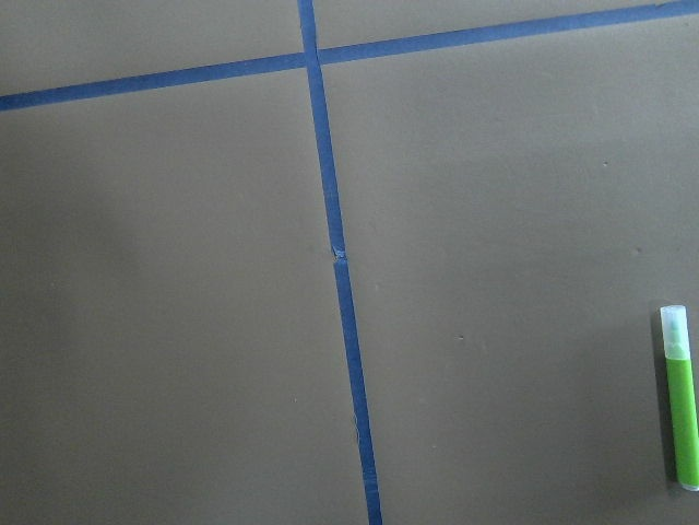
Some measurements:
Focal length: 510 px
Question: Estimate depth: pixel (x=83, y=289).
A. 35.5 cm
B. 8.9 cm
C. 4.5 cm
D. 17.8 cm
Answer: A. 35.5 cm

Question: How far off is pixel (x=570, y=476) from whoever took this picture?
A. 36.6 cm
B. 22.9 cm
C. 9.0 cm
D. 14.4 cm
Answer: A. 36.6 cm

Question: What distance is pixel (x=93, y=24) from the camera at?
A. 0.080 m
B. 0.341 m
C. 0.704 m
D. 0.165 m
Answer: B. 0.341 m

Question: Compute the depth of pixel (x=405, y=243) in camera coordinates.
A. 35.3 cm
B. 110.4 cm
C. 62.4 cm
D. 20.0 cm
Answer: A. 35.3 cm

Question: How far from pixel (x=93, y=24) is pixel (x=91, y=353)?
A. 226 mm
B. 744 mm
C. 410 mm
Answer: A. 226 mm

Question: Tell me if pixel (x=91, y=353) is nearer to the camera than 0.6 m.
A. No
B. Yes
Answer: B. Yes

